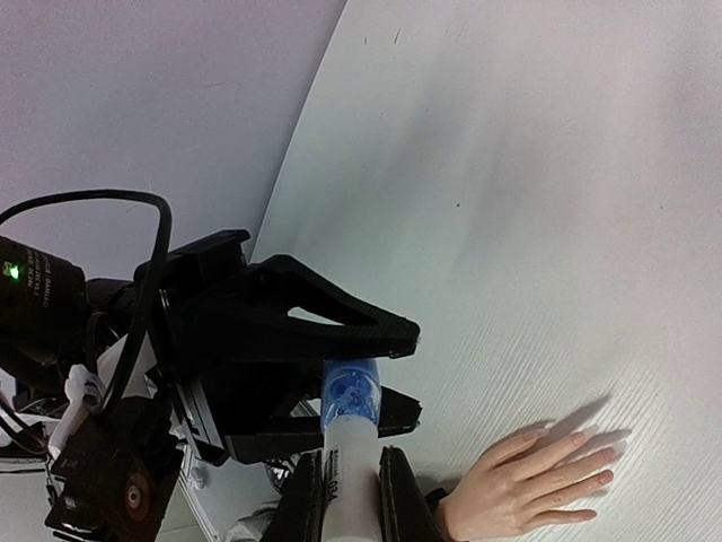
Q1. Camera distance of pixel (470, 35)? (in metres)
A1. About 0.377 metres

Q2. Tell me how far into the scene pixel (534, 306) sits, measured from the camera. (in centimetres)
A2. About 32.2 centimetres

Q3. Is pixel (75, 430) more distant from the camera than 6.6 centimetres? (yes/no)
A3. Yes

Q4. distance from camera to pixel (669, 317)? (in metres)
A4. About 0.234 metres

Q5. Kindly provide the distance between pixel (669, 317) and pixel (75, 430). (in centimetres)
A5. About 36.5 centimetres

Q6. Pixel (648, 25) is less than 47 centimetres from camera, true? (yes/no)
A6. Yes

